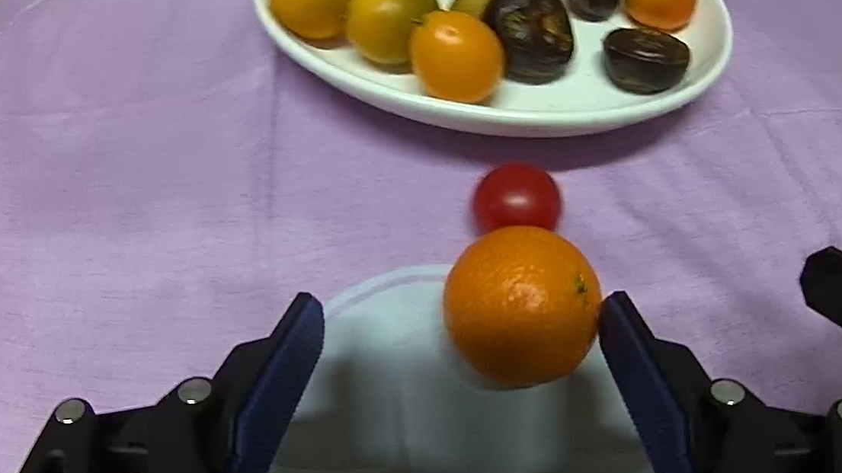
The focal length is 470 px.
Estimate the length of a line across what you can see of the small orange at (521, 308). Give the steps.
True size ~ 4.2 cm
Edges: (521, 225), (521, 385)
Size in the image = 385 - 225 = 160 px
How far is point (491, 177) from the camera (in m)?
0.150
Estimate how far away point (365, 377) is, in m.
0.131
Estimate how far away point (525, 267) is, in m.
0.112
